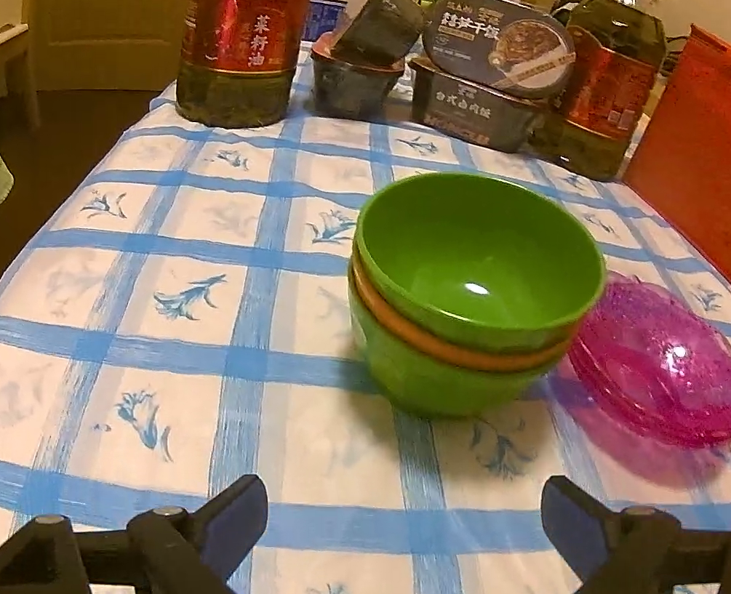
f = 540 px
Give the depth of the point at (358,238) relative to the camera. No need to be exact.

roughly 30 cm

Checking: how far is the point at (358,238) from the point at (356,430)? No need to be exact.

roughly 12 cm

Measure the straight-line distance from the point at (234,316) to the point at (500,566). No need to be exact.

roughly 25 cm

What's the range from the camera to the point at (530,17)? No need to be exact.

roughly 66 cm

How far is the point at (500,566) from me, looking through this camera? No need to be exact.

roughly 27 cm

